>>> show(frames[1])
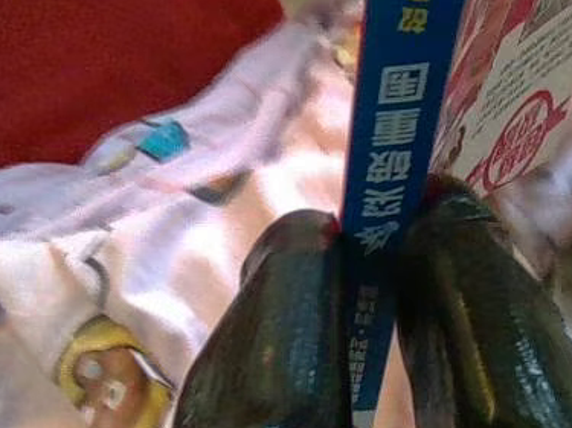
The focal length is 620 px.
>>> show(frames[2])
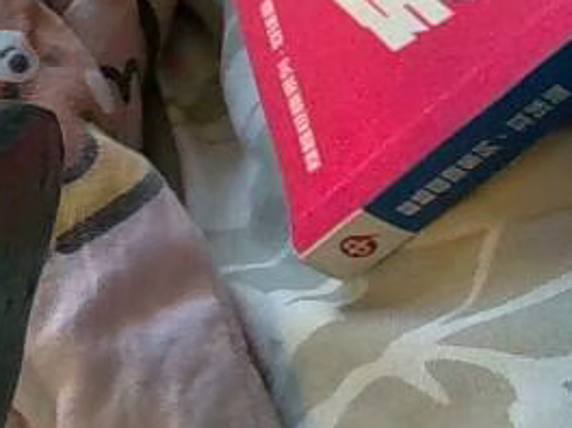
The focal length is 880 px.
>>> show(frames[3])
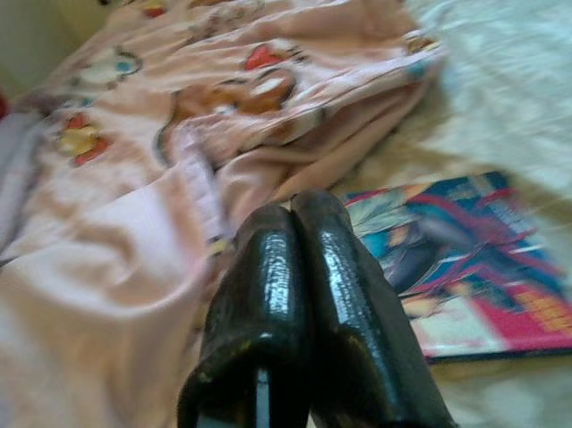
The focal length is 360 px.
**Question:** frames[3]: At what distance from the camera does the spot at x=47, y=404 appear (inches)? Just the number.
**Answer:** 8.8

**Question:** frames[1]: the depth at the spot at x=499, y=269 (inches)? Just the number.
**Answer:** 2.8

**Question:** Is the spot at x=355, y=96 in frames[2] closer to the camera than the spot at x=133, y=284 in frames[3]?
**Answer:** Yes

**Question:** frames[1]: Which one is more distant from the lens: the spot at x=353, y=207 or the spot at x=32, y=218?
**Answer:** spot at x=32, y=218

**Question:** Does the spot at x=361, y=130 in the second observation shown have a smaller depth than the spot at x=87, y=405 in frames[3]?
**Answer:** Yes

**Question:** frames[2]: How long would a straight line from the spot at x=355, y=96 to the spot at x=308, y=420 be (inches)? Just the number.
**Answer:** 2.3

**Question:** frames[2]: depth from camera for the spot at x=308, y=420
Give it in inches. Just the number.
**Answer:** 6.2

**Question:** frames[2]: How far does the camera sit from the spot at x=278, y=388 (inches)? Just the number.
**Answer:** 6.6

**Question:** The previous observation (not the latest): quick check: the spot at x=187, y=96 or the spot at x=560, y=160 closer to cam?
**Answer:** spot at x=560, y=160

